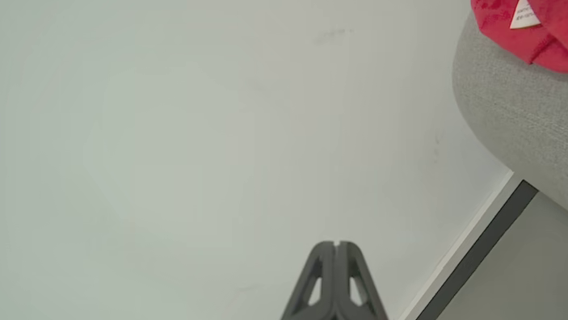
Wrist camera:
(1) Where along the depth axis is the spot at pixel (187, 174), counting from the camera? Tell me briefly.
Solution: I'd say 23.6 inches.
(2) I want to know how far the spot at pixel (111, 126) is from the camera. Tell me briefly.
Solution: Its depth is about 22.8 inches.
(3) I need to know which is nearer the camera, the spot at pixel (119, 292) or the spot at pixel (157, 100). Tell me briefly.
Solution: Should be the spot at pixel (157, 100).
